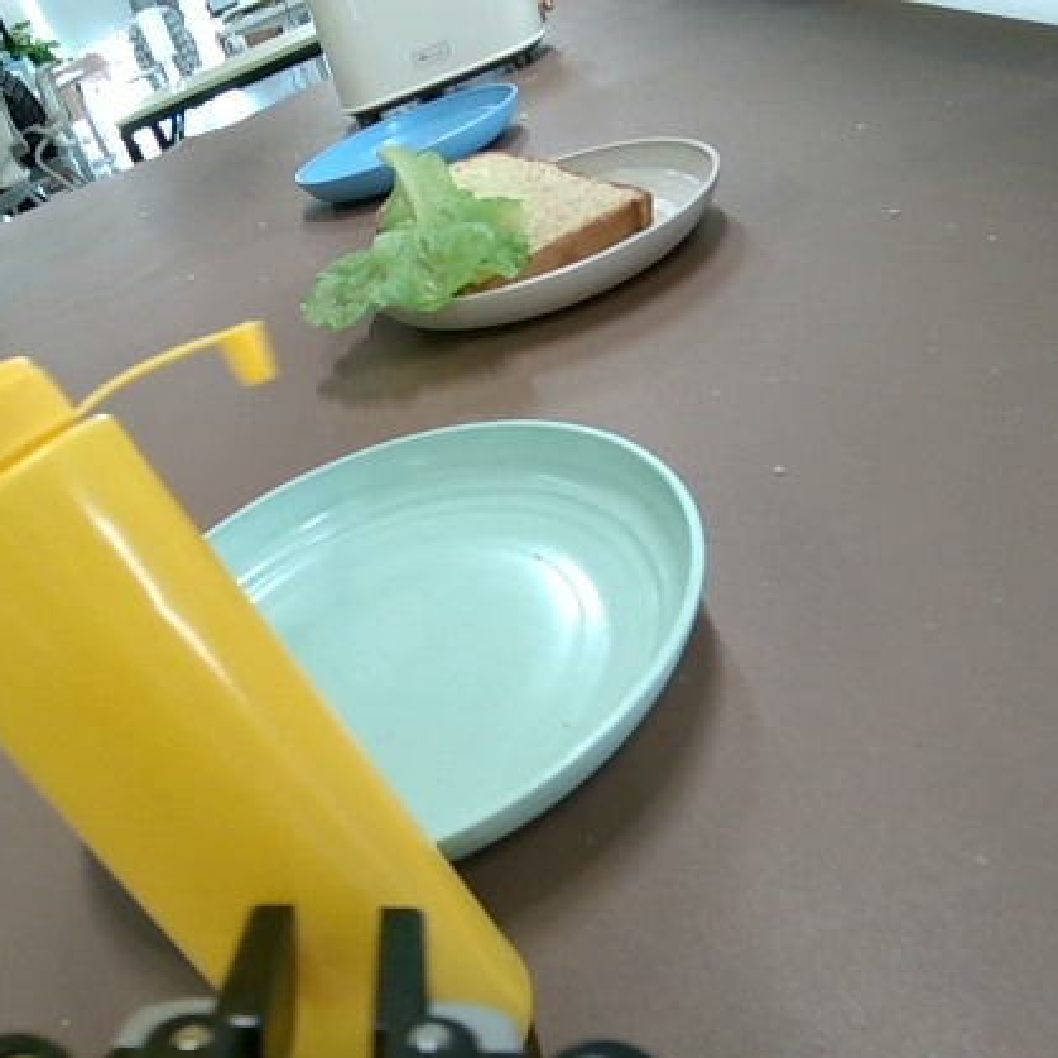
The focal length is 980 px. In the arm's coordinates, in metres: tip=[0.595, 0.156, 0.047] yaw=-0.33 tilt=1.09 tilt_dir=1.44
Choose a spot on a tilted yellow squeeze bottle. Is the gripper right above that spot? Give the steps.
Tilted yellow squeeze bottle: pixel (132, 685)
Where the gripper would land: (338, 966)
Gap right in the picture: about -0.011 m
Gap up in the picture: about 0.017 m
Picture right, in the arm's axes = (cos(yaw), sin(yaw)) = (cos(-0.33), sin(-0.33)) = (0.946, -0.324)
Picture up, in the arm's axes = (-sin(yaw), cos(yaw)) = (0.324, 0.946)
Move = gap right * picture right + gap up * picture up = -0.011 * (0.946, -0.324) + 0.017 * (0.324, 0.946) = (-0.005, 0.020) m
Target = tip + move = (0.595, 0.156) + (-0.005, 0.020) = (0.590, 0.176) m
Length of the move = sqrt((-0.005)^2 + 0.020^2) = 0.021 m
Lined up (within 0.02 m)? 0.021 >= 0.02, so no
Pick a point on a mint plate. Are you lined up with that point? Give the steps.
Mint plate: pixel (475, 607)
Where the gripper would land: (338, 966)
Gap right in the picture: about 0.021 m
Gap up in the picture: about 0.148 m
Picture right, in the arm's axes = (cos(yaw), sin(yaw)) = (cos(-0.33), sin(-0.33)) = (0.946, -0.324)
Picture up, in the arm's axes = (-sin(yaw), cos(yaw)) = (0.324, 0.946)
Move = gap right * picture right + gap up * picture up = 0.021 * (0.946, -0.324) + 0.148 * (0.324, 0.946) = (0.068, 0.133) m
Target = tip + move = (0.595, 0.156) + (0.068, 0.133) = (0.663, 0.289) m
Length of the move = sqrt(0.068^2 + 0.133^2) = 0.149 m
Lined up (within 0.02 m)? 0.149 >= 0.02, so no
